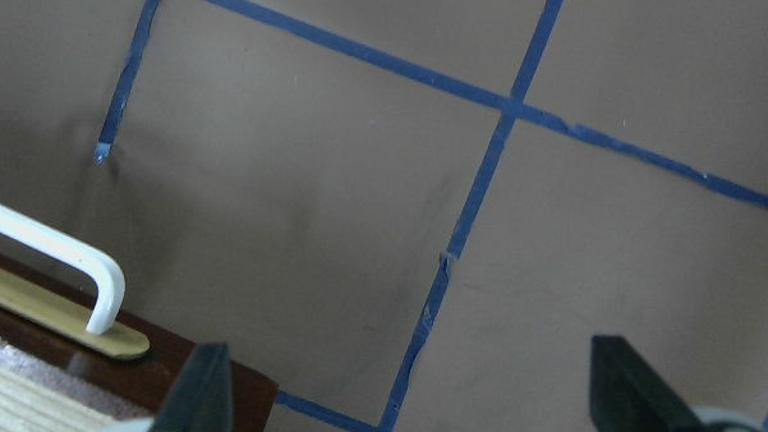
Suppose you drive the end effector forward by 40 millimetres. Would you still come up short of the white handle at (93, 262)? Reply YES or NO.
YES.

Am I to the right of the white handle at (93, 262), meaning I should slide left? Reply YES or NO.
YES.

